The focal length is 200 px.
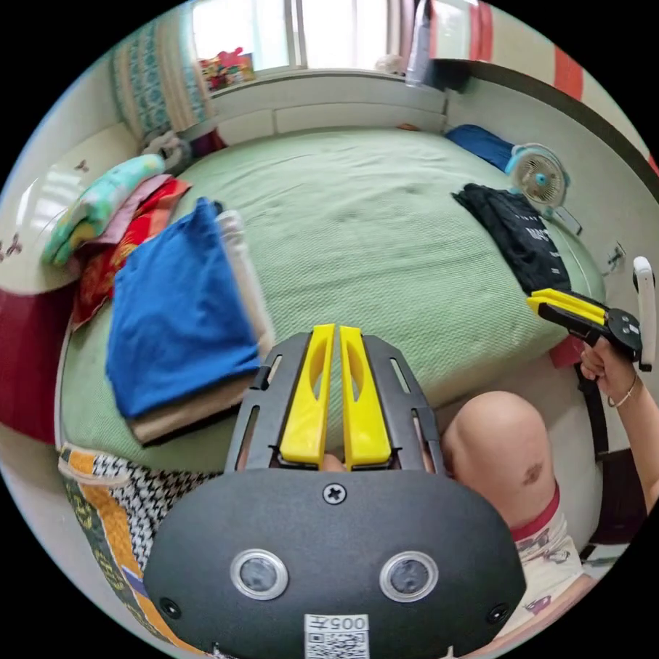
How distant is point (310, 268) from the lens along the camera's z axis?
15.54 inches

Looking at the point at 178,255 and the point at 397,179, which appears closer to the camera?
the point at 178,255

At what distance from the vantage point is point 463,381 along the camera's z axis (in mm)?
310

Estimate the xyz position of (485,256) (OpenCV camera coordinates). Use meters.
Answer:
(0.385, -0.189, 0.398)

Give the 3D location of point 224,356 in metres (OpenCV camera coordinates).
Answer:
(-0.147, 0.036, 0.260)

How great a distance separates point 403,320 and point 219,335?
293mm

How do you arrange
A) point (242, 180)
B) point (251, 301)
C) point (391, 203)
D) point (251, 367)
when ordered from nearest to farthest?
point (251, 367)
point (251, 301)
point (391, 203)
point (242, 180)

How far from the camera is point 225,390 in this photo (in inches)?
9.95

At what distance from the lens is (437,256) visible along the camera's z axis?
39.8 cm

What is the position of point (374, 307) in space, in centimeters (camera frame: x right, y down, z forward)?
(7.9, -3.9, 35.0)

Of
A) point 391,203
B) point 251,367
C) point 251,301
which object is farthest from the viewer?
point 391,203

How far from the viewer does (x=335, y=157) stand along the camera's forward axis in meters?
0.691

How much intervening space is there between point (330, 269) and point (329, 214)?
7.39 inches

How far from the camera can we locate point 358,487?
0.045 metres

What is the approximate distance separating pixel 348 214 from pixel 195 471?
0.661m

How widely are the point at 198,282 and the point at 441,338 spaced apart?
0.413 metres

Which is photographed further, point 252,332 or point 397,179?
point 397,179

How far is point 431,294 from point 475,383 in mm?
192

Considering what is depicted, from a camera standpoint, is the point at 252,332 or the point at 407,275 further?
the point at 407,275

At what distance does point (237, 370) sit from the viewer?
25.2cm

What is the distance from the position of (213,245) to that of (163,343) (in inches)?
6.86

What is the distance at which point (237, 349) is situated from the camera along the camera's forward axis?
26.6cm

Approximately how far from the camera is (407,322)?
1.091 feet
